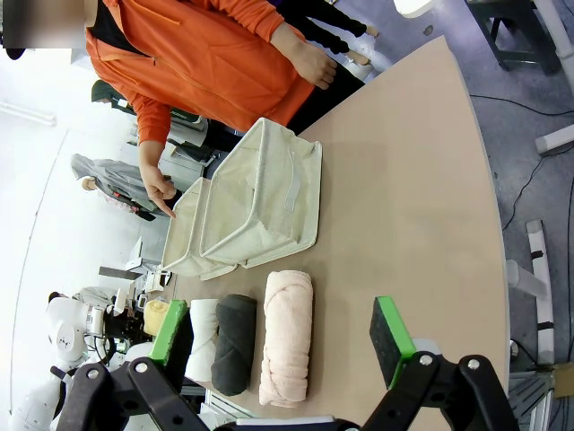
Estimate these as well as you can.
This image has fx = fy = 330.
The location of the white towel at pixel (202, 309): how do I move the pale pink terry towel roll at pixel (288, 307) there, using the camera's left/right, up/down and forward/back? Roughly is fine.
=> left: 0.22 m, down: 0.09 m, forward: 0.30 m
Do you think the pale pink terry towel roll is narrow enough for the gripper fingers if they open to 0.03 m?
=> no
